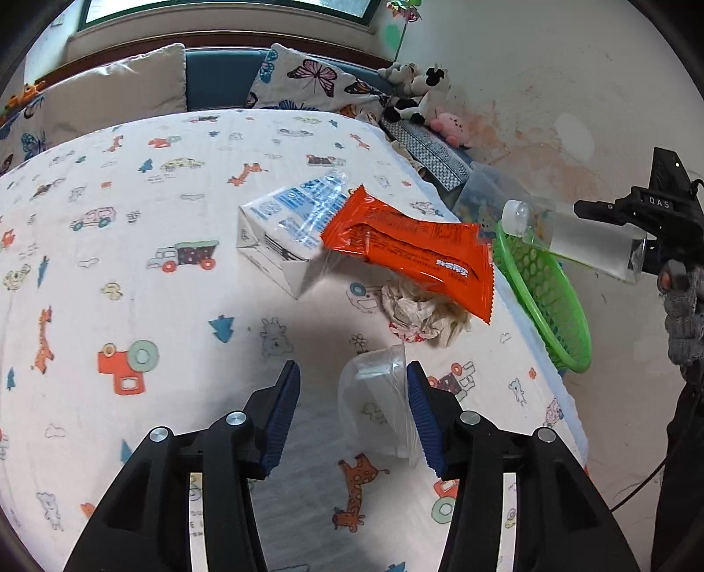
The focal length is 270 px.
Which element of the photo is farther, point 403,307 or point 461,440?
point 403,307

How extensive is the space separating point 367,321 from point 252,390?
3.70 inches

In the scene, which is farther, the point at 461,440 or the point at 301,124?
the point at 301,124

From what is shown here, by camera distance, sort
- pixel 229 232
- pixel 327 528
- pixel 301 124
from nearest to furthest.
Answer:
pixel 327 528, pixel 229 232, pixel 301 124

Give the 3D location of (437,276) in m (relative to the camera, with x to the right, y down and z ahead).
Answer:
(0.046, -0.013, 0.141)

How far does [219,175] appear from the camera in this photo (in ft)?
0.764

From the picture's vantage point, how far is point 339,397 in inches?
5.98

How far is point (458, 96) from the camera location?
96.3 cm

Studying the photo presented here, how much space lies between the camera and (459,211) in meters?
0.886

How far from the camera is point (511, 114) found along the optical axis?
0.795 metres

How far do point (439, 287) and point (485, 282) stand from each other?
0.032 meters

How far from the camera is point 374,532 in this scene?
113mm

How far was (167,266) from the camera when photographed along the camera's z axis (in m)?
0.162

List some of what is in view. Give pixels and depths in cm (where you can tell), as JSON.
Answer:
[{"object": "orange wrapper", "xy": [417, 253], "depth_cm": 14.9}, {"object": "white-blue carton", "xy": [281, 233], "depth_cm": 15.9}, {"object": "clear plastic cup", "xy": [378, 400]}, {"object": "crumpled paper wad", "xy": [422, 315], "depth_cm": 17.1}, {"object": "bottle", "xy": [580, 240]}, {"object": "basket", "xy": [554, 303], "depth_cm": 42.5}]

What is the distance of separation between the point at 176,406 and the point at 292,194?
6.30 inches

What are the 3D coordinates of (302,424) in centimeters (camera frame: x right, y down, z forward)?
(-2.8, 7.1, 14.0)

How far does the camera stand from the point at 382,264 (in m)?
0.145

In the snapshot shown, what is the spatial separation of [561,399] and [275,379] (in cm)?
29.6
